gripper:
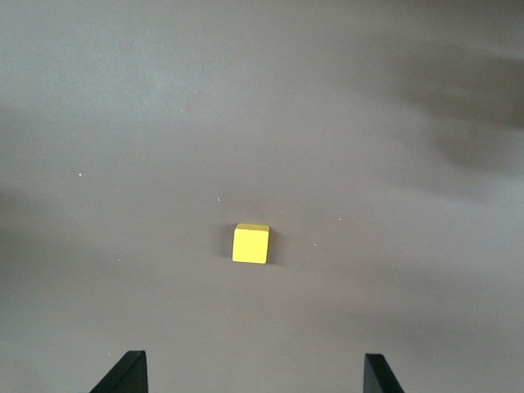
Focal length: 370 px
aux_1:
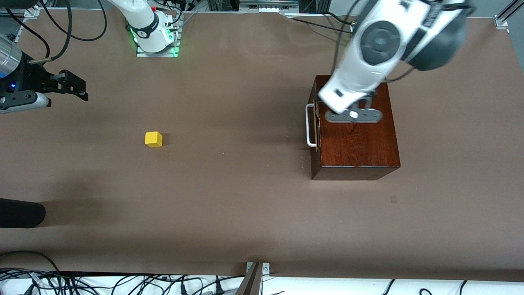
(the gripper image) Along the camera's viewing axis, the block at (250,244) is 54.3 cm out.
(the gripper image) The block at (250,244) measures 5.2 cm across.
